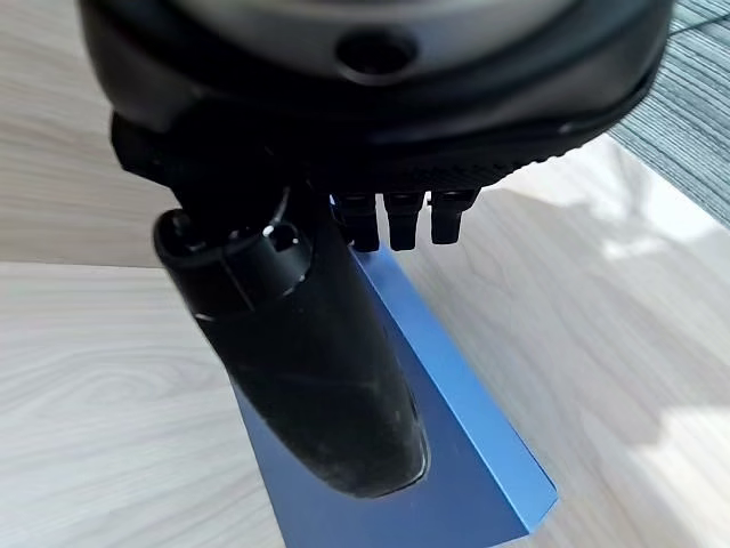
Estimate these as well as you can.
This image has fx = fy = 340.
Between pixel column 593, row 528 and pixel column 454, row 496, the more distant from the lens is pixel column 593, row 528.
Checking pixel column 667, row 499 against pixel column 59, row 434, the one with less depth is pixel column 667, row 499.
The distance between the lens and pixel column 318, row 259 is 0.065 m.
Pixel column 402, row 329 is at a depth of 0.131 m.
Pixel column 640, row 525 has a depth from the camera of 0.161 m.
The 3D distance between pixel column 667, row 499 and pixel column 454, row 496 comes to 0.113 m.
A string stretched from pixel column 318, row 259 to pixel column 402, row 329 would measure 0.073 m.
